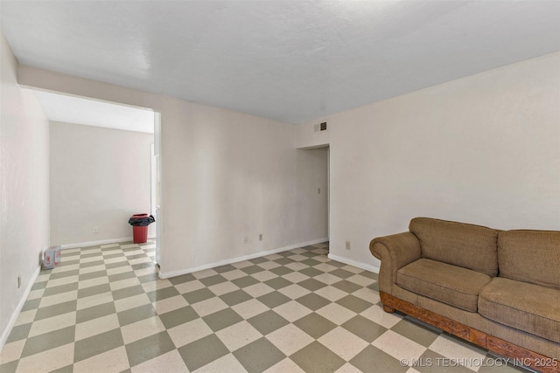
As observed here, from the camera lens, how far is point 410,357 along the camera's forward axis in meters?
1.81

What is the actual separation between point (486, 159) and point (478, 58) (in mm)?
1032

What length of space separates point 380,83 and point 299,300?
273 cm

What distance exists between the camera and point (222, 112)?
3914 millimetres

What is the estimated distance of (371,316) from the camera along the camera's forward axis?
2.37m

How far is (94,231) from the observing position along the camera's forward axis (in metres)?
5.13

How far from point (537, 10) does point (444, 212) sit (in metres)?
1.97

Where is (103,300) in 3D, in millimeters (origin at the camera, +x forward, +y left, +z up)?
(2697, 2001, -1301)

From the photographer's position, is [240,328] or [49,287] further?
[49,287]

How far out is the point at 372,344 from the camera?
1960mm

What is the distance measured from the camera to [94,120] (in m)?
4.71

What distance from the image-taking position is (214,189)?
3.85 metres

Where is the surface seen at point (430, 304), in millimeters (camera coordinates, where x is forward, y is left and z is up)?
(2105, -1337, -1046)

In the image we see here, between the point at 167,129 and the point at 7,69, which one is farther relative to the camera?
the point at 167,129

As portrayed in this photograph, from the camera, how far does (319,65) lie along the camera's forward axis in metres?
2.42

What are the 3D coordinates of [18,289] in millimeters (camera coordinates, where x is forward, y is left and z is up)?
(2479, 2724, -1077)

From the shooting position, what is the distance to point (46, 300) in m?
2.71

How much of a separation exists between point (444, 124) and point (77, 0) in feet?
11.7

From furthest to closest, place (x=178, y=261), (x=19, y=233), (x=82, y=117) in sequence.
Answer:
1. (x=82, y=117)
2. (x=178, y=261)
3. (x=19, y=233)

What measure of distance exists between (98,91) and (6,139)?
102 cm

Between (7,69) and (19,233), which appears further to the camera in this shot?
(19,233)

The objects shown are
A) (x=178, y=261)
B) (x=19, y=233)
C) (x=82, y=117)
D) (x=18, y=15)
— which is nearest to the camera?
(x=18, y=15)

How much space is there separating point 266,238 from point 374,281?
2007mm
